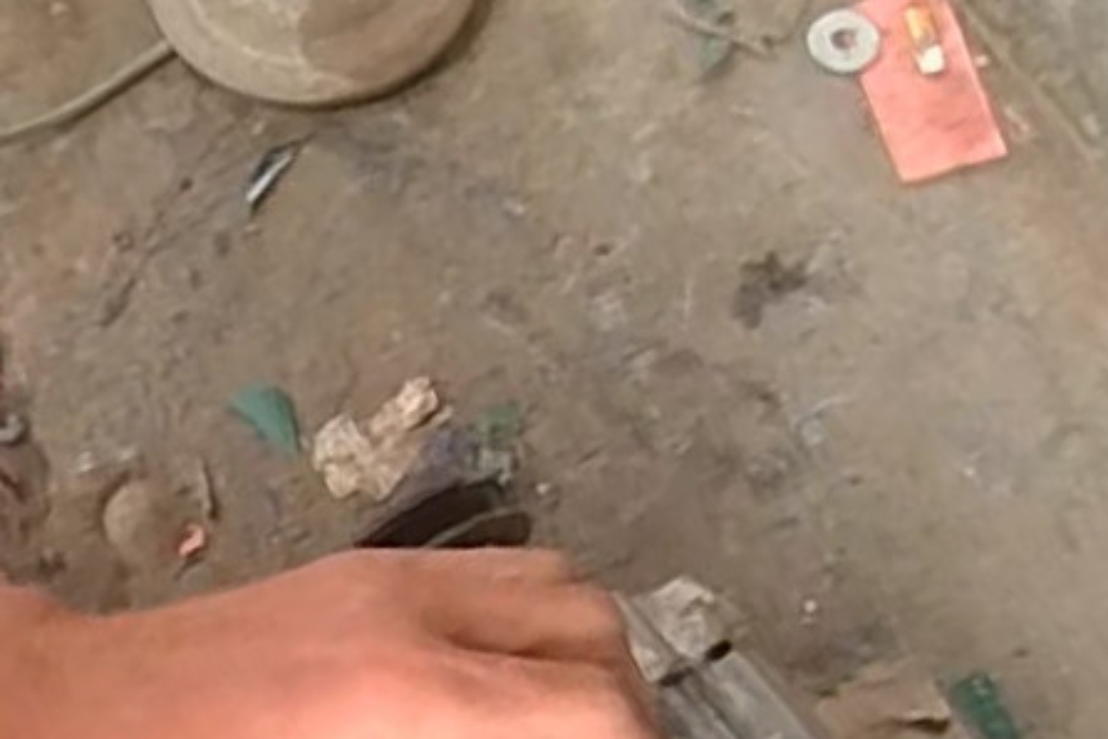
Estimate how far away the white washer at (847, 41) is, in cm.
64.9
